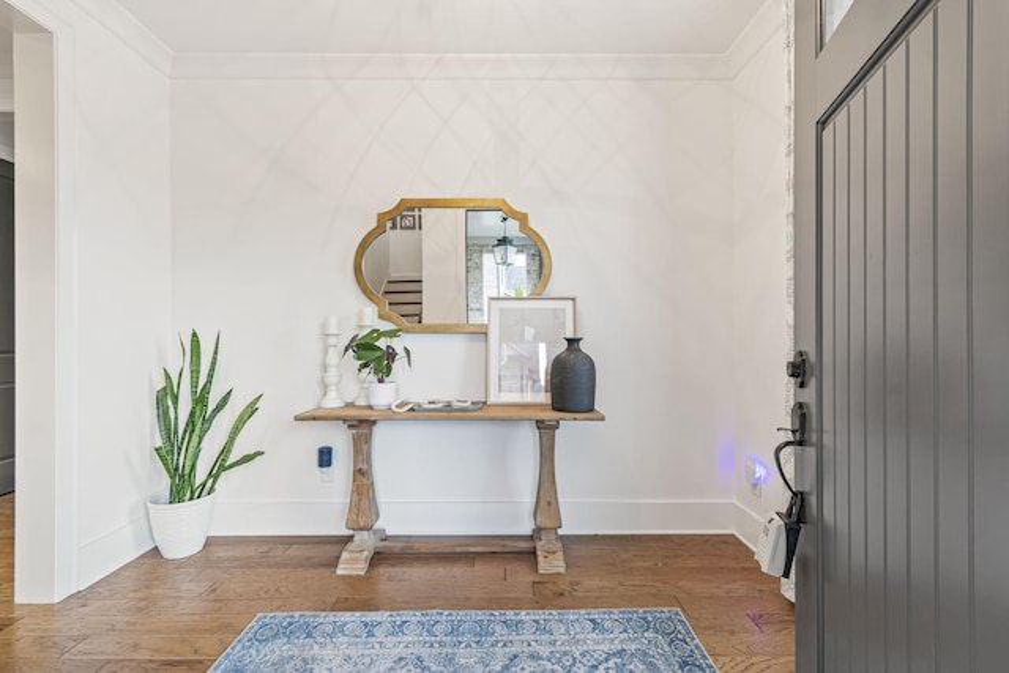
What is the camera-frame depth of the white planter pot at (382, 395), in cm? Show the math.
Opposite edges: (367, 395), (397, 395)
Physical span across the view ≈ 14.3 cm
Apparent span = 397 - 367 = 30 px
Focal length ≈ 530 px
Distance from the camera = focal length * physical span / apparent span = 530 * 14.3 / 30 = 252.6 cm
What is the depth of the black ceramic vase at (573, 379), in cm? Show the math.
Opposite edges: (573, 336), (572, 413)
Physical span across the view ≈ 35.5 cm
Apparent span = sqrt((573 - 572)^2 + (413 - 336)^2) = 77 px
Distance from the camera = focal length * physical span / apparent span = 530 * 35.5 / 77 = 244.4 cm
